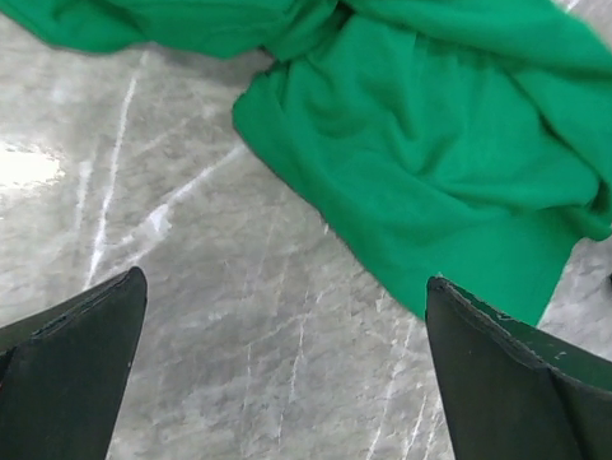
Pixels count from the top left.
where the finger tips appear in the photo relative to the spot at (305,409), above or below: Above
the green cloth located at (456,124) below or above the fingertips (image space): Above
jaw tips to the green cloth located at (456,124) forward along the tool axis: 0.182 metres
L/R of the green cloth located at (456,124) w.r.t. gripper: Right
